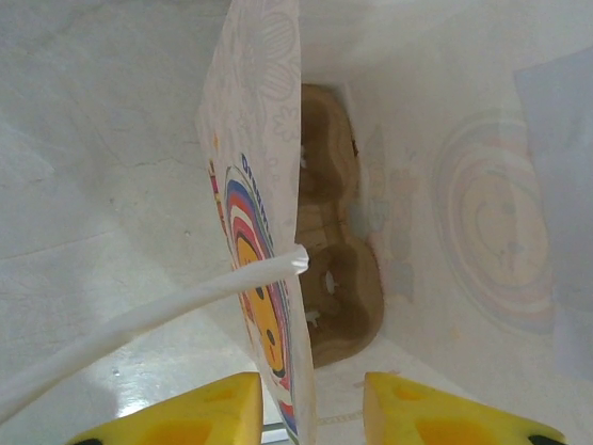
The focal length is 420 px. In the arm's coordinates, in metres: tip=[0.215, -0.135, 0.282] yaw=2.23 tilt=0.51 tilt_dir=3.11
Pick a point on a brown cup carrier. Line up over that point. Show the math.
Brown cup carrier: at (337, 279)
Spot straight below the gripper: (200, 259)
Gap right in the picture ≈ 0.114 m
Gap up in the picture ≈ -0.020 m
Picture right, in the arm's axes = (cos(yaw), sin(yaw)) = (cos(2.23), sin(2.23)) = (-0.612, 0.790)
Picture up, in the arm's axes = (-sin(yaw), cos(yaw)) = (-0.790, -0.612)
Move = gap right * picture right + gap up * picture up = 0.114 * (-0.612, 0.790) + (-0.020) * (-0.790, -0.612) = (-0.054, 0.102) m
New position = tip + move = (0.215, -0.135) + (-0.054, 0.102) = (0.161, -0.033) m
Distance to move = sqrt((-0.054)^2 + 0.102^2) = 0.115 m
Lined up to begin with (within 0.02 m)? 0.115 >= 0.02, so no
